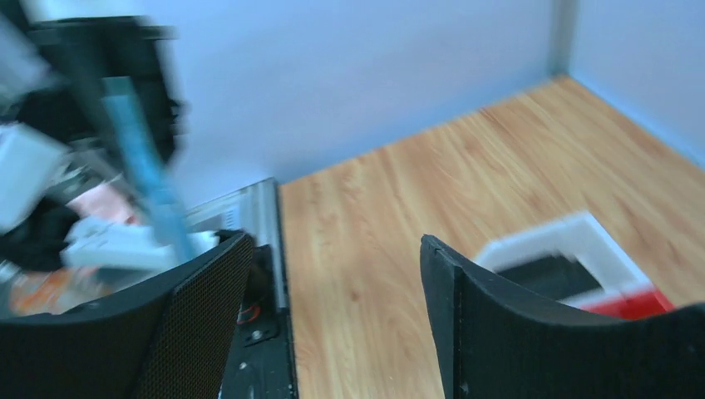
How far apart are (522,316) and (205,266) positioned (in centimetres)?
8.4

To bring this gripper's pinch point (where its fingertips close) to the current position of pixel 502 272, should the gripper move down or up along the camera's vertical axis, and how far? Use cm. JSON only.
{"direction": "down", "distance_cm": 9.3}

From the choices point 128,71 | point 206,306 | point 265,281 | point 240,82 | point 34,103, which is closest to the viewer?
point 206,306

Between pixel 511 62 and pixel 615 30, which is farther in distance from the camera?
pixel 511 62

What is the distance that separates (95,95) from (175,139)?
64mm

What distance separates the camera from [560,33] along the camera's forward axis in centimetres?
75.4

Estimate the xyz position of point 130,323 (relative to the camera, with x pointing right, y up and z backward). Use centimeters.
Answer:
(-4.2, -2.4, -6.8)

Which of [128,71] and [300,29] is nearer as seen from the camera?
[128,71]

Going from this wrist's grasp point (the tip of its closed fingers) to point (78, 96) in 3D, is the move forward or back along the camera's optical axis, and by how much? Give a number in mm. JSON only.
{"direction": "forward", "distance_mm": 106}

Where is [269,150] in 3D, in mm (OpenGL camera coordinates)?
(-184, 110, -827)

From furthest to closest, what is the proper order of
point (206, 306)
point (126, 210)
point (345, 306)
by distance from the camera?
point (126, 210) > point (345, 306) > point (206, 306)

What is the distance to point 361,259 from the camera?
647 mm

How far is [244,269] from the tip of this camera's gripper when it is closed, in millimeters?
38

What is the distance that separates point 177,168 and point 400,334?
0.608m

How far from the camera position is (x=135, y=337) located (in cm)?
7.0

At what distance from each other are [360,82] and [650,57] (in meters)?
0.508

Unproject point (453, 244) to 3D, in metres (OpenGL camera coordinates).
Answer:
(0.178, -0.081, -0.608)

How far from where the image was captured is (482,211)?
0.634m

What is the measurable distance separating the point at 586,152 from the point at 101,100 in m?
0.727

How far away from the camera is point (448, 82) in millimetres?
797

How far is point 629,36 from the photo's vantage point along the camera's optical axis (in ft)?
2.022

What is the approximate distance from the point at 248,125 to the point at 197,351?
28.69 inches

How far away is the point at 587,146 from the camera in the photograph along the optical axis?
65.4 centimetres

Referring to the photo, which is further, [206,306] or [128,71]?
[128,71]

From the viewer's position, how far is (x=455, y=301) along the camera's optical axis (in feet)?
0.329

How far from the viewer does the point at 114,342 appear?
6.3 centimetres

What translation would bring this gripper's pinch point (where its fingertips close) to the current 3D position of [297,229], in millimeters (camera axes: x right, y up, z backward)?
(-102, -46, -597)
